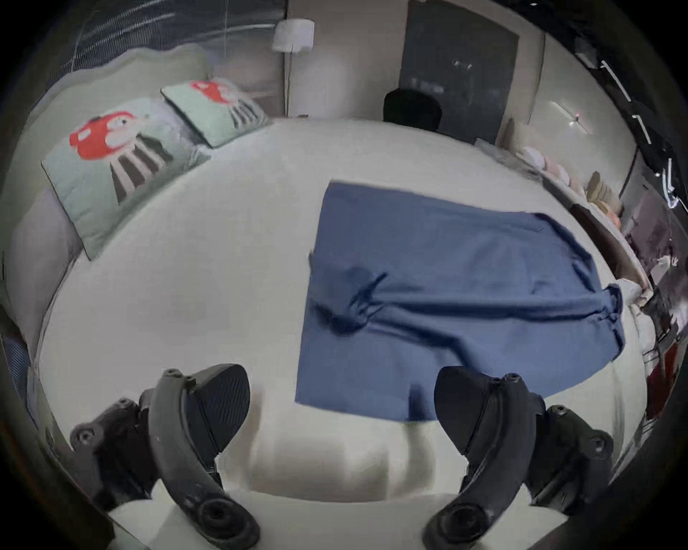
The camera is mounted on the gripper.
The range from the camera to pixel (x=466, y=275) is 19.9 centimetres.
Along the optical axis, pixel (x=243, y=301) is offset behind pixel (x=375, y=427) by 5.9 centimetres.
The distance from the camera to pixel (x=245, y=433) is 10.2 centimetres.
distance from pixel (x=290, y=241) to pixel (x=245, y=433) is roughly 19.0 centimetres
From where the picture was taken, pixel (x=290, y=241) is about 22.2 centimetres away.
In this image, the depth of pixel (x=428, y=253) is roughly 21.7 centimetres.
